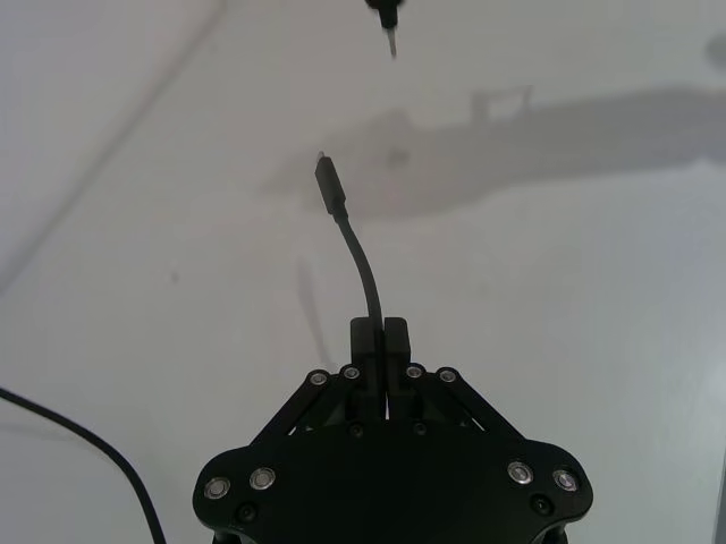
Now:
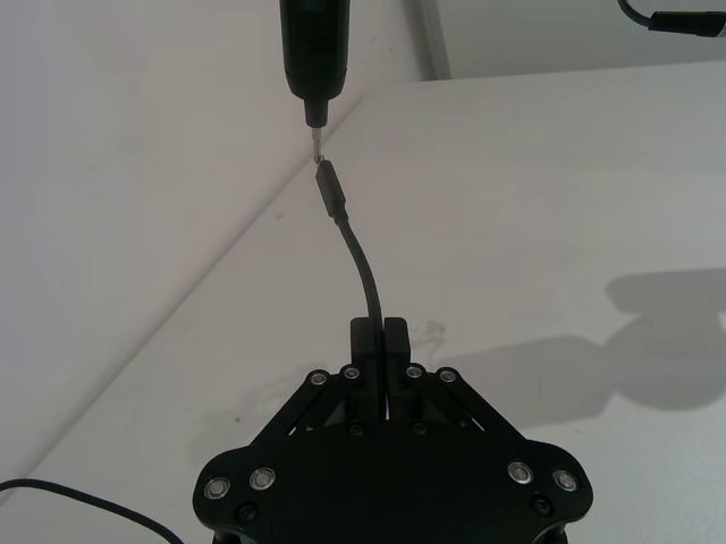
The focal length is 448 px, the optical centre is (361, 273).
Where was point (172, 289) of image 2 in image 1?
[91, 145]
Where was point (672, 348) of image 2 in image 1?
[671, 159]
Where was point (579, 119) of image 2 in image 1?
out of view
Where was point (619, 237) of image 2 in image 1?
[615, 45]
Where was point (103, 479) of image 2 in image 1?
[27, 351]
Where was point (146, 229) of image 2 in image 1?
[38, 64]
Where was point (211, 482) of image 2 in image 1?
on the gripper
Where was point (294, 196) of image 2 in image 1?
[231, 33]
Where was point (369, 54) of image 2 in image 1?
out of view
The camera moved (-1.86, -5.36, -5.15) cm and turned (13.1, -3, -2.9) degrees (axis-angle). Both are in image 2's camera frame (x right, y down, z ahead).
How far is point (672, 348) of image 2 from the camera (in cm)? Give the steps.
Same point in image 1: (671, 159)
Lens distortion: small
Corrected for the turn = (671, 159) rotated by (-13.1, 3, 2.9) degrees = (701, 278)
Shift in y = 278 - 348 = -70 px
Pixels from centre = 278 - 273 = 5 px
Depth = (focal length · move down - pixels from centre · move ahead) / shift = (448 · (-5.36) - 5 · (-5.15)) / (-70) = (-2401.28 - (-25.75)) / (-70) = -2375.53 / (-70) = 33.9 cm
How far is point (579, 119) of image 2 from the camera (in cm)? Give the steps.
Same point in image 1: out of view, so can't triangulate
Depth ≈ 61.3 cm
